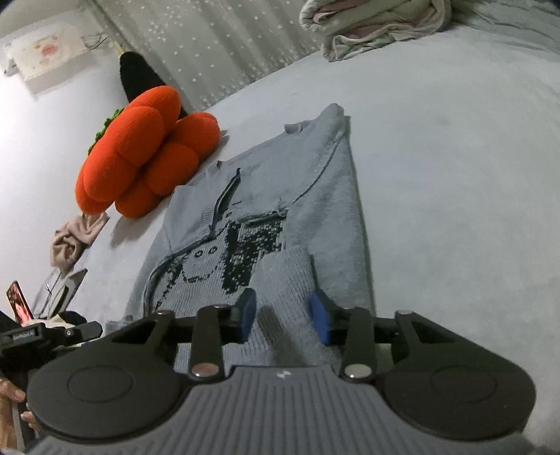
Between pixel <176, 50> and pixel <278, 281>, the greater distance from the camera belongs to pixel <176, 50>.
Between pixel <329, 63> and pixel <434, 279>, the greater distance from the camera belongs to pixel <329, 63>.
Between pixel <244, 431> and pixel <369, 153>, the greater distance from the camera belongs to pixel <369, 153>.
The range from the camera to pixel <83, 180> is 40.2 centimetres.
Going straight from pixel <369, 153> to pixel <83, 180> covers 51.0 centimetres.
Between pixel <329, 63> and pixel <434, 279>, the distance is 77.8 centimetres.
